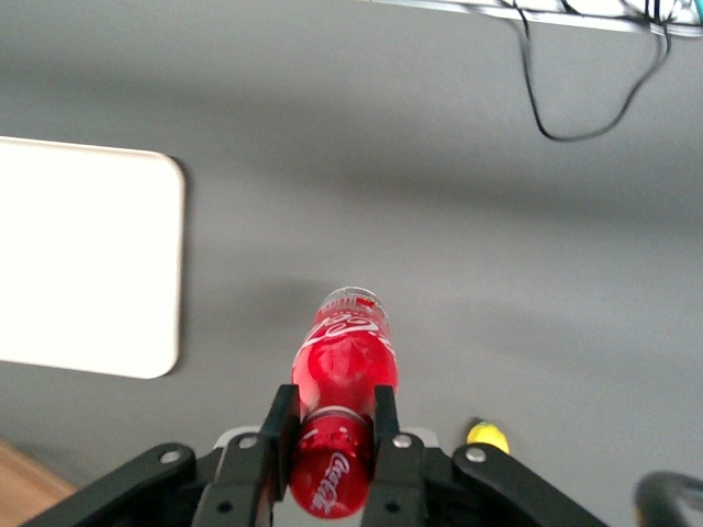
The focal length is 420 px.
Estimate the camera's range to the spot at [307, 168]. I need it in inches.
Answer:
18.4 in
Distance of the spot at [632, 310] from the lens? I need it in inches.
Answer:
18.5 in
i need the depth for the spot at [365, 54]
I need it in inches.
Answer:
17.7 in
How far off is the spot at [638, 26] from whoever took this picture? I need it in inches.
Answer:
17.1 in
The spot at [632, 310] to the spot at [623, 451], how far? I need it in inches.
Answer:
6.7 in
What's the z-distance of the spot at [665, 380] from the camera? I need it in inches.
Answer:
18.8 in
